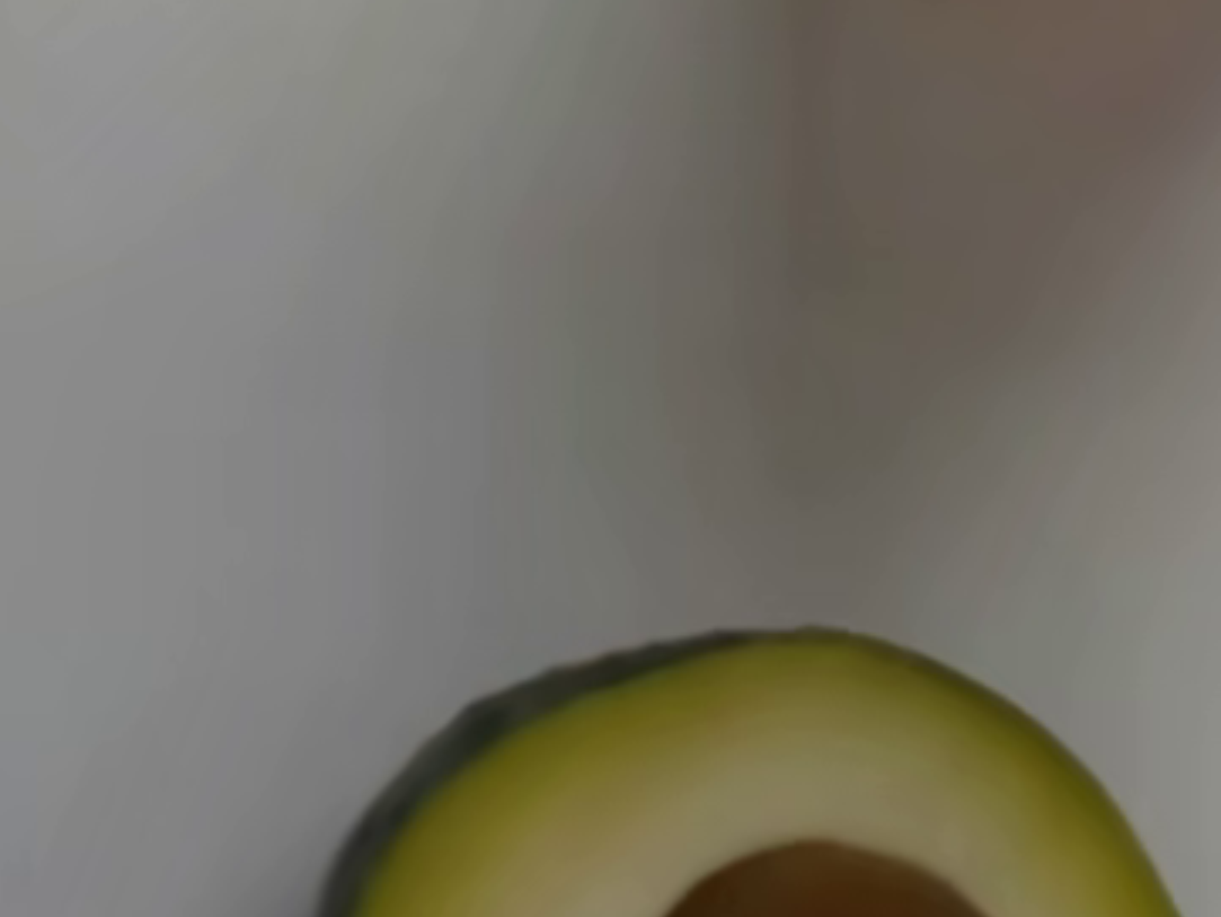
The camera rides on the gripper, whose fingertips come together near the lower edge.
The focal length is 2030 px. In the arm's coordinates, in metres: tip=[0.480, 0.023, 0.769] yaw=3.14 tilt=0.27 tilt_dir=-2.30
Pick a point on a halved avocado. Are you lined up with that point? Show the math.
Halved avocado: at (789, 908)
Going straight down, the gripper lands at: (732, 845)
Offset right in the image ≈ 0.003 m
Offset up in the image ≈ -0.004 m
Image right, in the arm's axes = (cos(yaw), sin(yaw)) = (cos(3.14), sin(3.14)) = (-1.000, 0.002)
Image up, in the arm's axes = (-sin(yaw), cos(yaw)) = (-0.002, -1.000)
Move = offset right × image right + offset up × image up = 0.003 × (-1.000, 0.002) + (-0.004) × (-0.002, -1.000) = (-0.003, 0.004) m
New position = tip + move = (0.480, 0.023) + (-0.003, 0.004) = (0.477, 0.027) m
Length of the move = √((-0.003)² + 0.004²) = 0.005 m
Lined up (within 0.02 m)? 0.005 < 0.02, so yes
